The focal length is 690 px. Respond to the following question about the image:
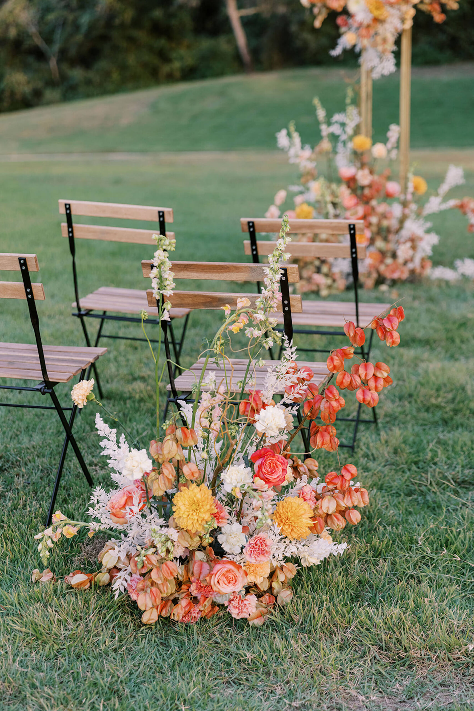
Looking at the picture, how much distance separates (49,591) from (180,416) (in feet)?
2.28

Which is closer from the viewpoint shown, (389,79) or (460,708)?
(460,708)

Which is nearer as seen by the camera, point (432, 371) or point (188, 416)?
point (188, 416)

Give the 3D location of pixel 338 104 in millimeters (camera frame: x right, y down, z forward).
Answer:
(3463, -8549, 23359)

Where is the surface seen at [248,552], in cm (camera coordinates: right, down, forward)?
(3, 60, 208)

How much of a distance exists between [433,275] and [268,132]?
16.5 m

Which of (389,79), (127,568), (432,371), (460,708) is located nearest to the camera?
(460,708)

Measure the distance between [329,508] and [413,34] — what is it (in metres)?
33.7

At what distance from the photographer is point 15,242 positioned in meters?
7.75

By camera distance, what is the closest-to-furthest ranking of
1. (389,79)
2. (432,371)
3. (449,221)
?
(432,371)
(449,221)
(389,79)

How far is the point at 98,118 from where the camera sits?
24875 mm

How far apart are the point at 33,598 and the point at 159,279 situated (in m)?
1.10

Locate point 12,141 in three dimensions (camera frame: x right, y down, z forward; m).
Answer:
(-7.23, -6.88, 22.03)

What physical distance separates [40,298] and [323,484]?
1199 mm

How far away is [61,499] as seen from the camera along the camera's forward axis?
274 cm

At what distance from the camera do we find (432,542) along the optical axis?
8.32 feet

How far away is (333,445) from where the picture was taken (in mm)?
2158

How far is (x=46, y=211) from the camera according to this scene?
984 cm

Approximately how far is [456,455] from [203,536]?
1556 millimetres

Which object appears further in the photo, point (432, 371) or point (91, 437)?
point (432, 371)

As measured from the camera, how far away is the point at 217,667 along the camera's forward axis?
6.49ft

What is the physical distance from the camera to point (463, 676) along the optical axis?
6.43 feet

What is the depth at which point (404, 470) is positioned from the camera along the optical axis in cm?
308
